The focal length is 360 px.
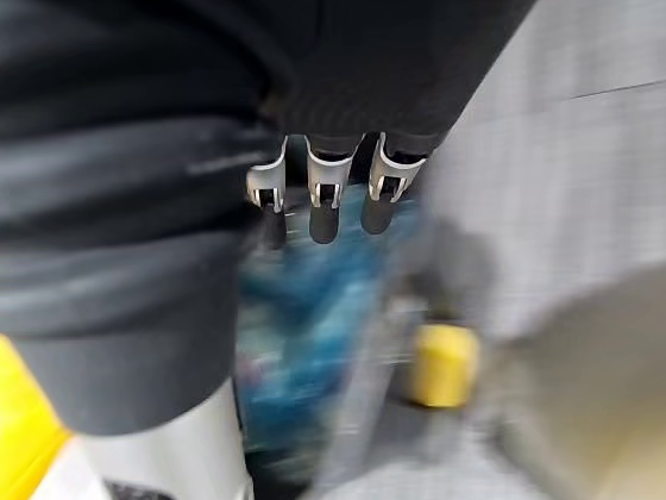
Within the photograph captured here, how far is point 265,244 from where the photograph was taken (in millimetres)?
167

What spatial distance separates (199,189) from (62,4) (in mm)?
24

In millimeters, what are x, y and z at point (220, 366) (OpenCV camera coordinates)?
(-20, 20, 61)

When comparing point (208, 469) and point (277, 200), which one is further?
point (277, 200)

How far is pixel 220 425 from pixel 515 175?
0.64 metres

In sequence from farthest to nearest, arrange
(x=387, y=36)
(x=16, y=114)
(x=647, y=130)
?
(x=647, y=130), (x=387, y=36), (x=16, y=114)

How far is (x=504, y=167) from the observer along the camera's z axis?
615 mm

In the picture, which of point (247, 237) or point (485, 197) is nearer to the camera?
point (247, 237)

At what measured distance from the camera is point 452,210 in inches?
24.70

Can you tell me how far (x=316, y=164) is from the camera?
146 millimetres

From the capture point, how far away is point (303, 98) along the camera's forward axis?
0.07m

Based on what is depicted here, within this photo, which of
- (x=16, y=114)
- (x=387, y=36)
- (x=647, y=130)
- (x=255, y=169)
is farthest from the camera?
(x=647, y=130)

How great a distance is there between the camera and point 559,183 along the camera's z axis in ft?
1.88

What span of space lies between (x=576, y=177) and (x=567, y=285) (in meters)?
0.17

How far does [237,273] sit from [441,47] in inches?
2.00

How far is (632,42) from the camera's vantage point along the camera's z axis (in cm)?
59.5

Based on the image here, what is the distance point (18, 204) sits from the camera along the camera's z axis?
3.8 cm

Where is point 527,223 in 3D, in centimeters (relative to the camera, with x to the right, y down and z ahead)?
(29.3, -4.0, 57.2)

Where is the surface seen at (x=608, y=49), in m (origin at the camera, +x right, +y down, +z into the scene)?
(0.435, -0.318, 0.607)

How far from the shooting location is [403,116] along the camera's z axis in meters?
0.08

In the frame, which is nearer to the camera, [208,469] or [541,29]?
[208,469]

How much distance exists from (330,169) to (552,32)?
0.72 meters

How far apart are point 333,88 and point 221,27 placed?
0.091ft
